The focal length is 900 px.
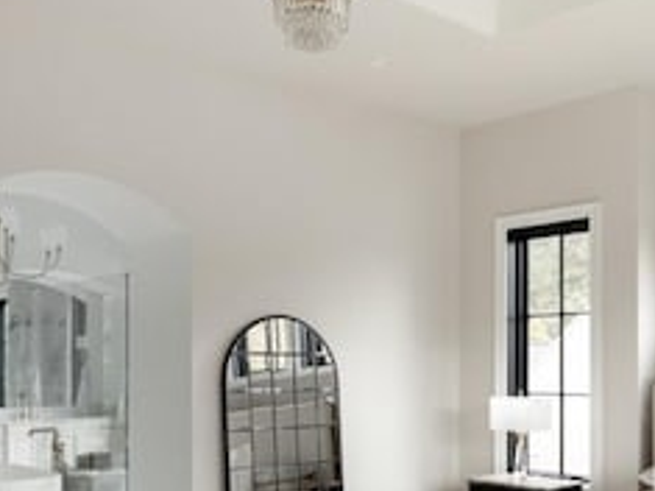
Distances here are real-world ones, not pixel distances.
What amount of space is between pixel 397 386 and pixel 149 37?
2.74 meters

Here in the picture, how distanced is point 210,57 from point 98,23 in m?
0.66

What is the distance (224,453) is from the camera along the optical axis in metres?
5.57

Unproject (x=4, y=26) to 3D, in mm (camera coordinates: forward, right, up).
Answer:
(5066, -1561, 1050)

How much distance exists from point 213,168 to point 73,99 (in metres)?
0.88

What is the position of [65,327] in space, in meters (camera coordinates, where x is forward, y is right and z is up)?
(8.39, -2.24, -0.76)

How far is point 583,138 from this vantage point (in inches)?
236

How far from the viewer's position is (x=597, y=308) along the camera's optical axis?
5.70m

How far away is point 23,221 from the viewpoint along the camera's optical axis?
27.8 ft

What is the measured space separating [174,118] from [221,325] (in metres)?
1.23

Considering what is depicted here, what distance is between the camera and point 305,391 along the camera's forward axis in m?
5.93

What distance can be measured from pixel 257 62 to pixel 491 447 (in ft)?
9.98

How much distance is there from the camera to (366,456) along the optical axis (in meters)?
6.17

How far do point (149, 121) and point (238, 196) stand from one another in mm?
681

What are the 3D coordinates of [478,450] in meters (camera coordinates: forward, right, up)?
(6.50, 1.12, -1.52)

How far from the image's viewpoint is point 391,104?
644 centimetres

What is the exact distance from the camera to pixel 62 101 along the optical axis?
523 cm

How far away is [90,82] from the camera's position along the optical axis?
210 inches
